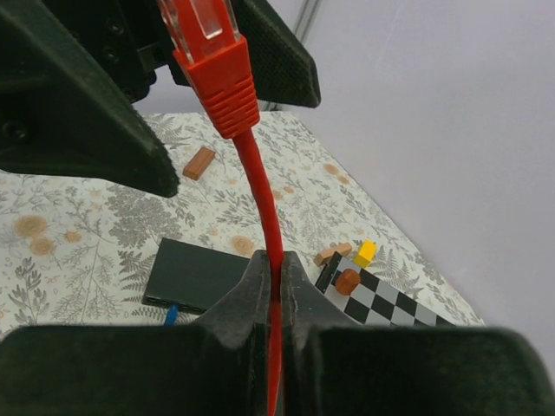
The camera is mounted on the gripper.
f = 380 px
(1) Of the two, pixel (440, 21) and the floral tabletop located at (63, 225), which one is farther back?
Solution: The more distant is pixel (440, 21).
